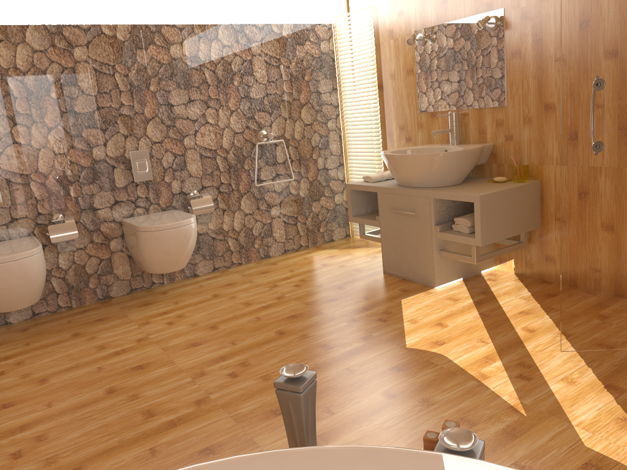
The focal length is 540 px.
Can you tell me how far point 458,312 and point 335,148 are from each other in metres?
2.02

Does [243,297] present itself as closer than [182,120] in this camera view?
Yes

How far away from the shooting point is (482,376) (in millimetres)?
2108

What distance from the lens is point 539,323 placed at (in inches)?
99.7

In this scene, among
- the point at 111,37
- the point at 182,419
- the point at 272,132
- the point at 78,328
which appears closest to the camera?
the point at 182,419

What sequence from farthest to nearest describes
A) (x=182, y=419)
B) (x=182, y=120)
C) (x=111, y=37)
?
(x=182, y=120), (x=111, y=37), (x=182, y=419)

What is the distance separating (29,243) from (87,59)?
3.82 feet

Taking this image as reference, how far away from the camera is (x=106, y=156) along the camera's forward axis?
3424 mm

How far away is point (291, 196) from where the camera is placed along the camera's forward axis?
420 cm

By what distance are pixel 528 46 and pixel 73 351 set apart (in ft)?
9.37

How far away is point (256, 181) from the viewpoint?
3.89 m

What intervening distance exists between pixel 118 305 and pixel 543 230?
2595mm

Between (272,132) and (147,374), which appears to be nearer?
(147,374)

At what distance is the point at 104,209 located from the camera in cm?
346

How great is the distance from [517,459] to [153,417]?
1290mm

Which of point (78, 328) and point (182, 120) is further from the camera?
point (182, 120)

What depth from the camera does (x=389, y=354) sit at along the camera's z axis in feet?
7.81

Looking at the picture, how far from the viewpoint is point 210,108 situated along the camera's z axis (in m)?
3.75

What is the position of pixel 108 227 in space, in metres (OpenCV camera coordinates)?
(-1.32, -0.05, 3.49)

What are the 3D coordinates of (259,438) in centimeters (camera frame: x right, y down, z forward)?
(-18, 69, 185)

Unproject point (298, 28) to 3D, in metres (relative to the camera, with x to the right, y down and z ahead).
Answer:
(-0.11, -1.54, 4.04)

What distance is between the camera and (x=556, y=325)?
2495 millimetres

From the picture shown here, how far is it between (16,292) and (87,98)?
1242 millimetres
